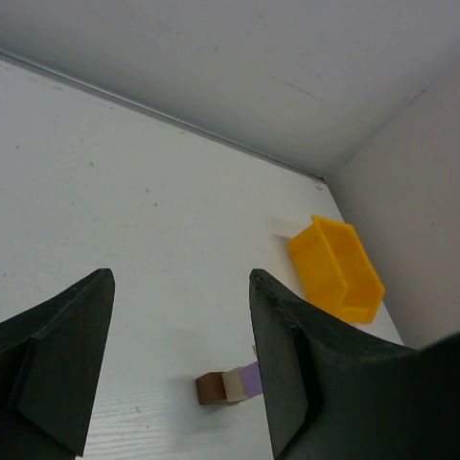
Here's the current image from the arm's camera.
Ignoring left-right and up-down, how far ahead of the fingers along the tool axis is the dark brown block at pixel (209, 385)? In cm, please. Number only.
4.7
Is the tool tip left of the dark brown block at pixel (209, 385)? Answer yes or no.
yes
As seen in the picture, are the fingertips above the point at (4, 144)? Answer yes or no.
no
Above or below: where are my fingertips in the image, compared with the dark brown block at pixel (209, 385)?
above
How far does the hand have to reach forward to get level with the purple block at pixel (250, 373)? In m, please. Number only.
0.054
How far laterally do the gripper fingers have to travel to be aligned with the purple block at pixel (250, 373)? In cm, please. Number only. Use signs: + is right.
+6.5
